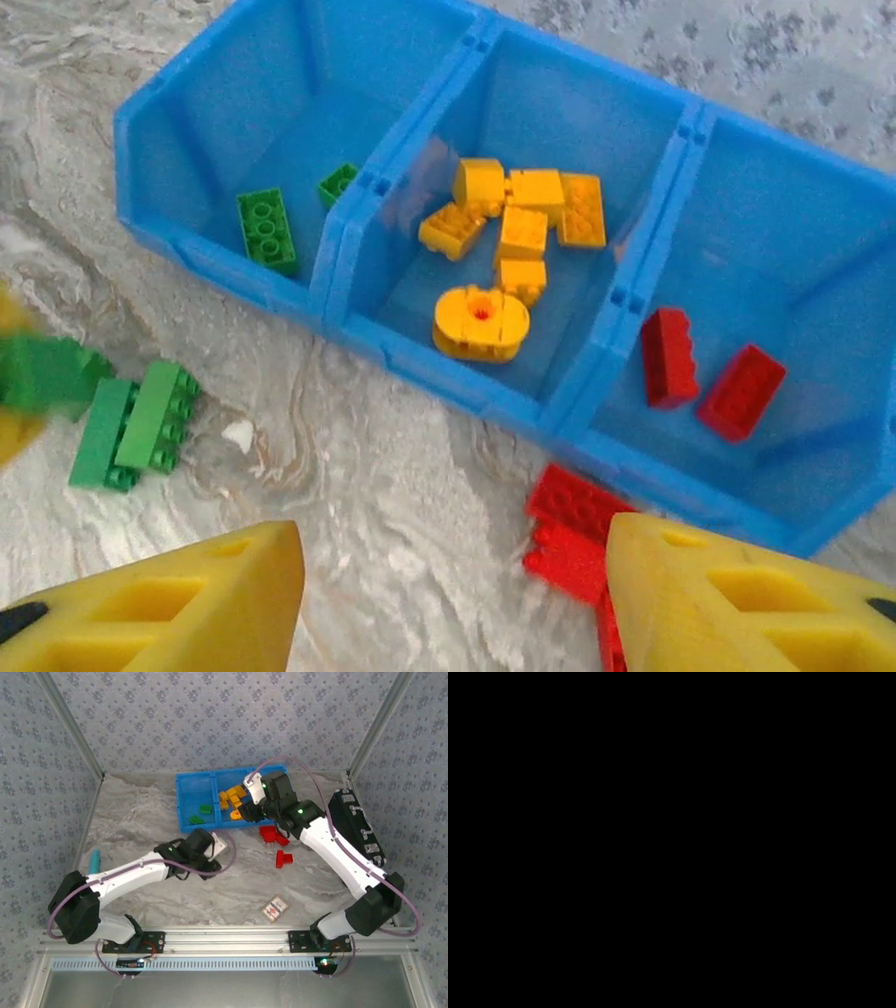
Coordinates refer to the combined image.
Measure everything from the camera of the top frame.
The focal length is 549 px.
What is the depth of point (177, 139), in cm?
35.0
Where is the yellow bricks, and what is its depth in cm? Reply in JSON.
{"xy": [511, 231], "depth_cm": 38.6}
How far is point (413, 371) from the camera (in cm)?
33.9
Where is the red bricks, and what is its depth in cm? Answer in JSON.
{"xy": [574, 526], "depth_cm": 32.7}
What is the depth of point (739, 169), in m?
0.37
